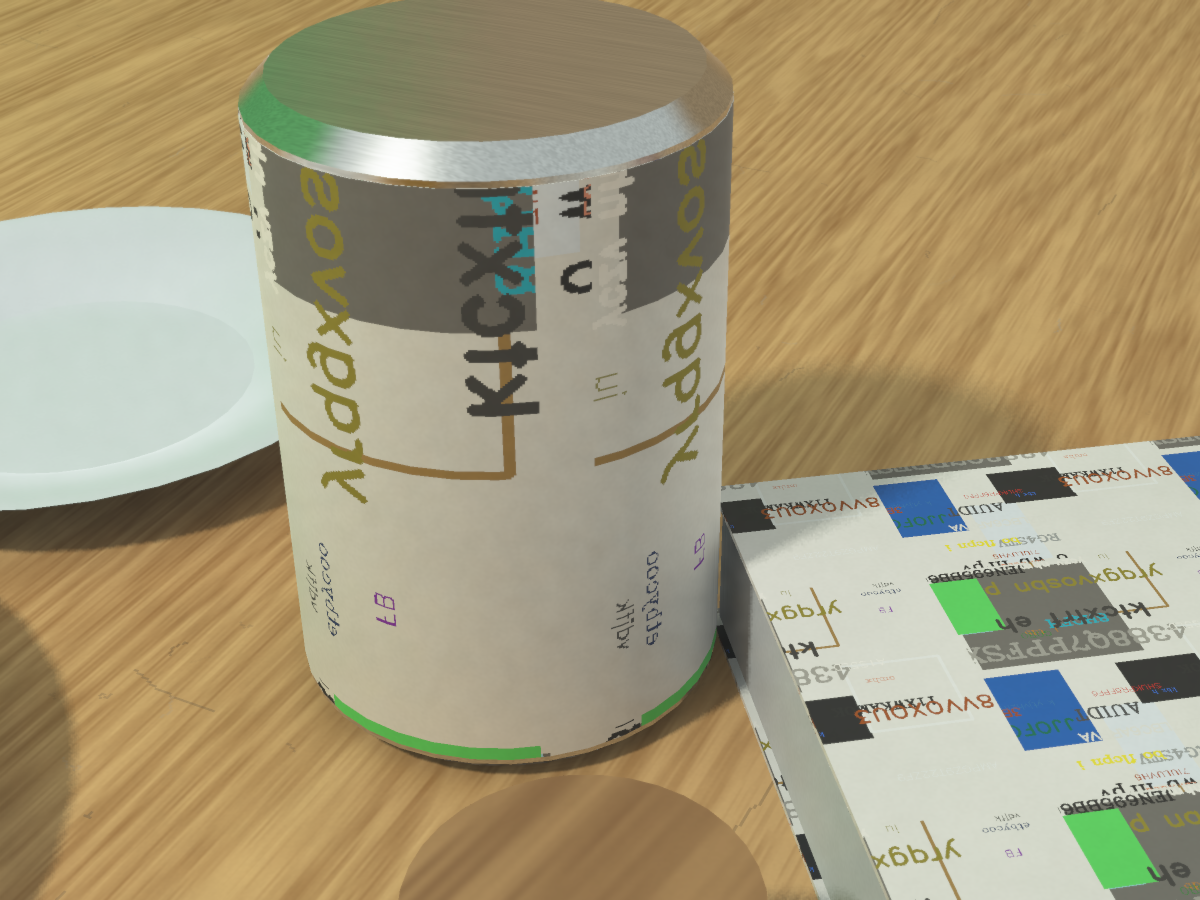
How far is the can at <497, 363> from where the picture was taken?
9.6 inches
How far is the spot at pixel <680, 475> from where the picture was taken?
10.6 inches
How far is the spot at pixel <389, 315> from where the picture was taken?
9.5 inches
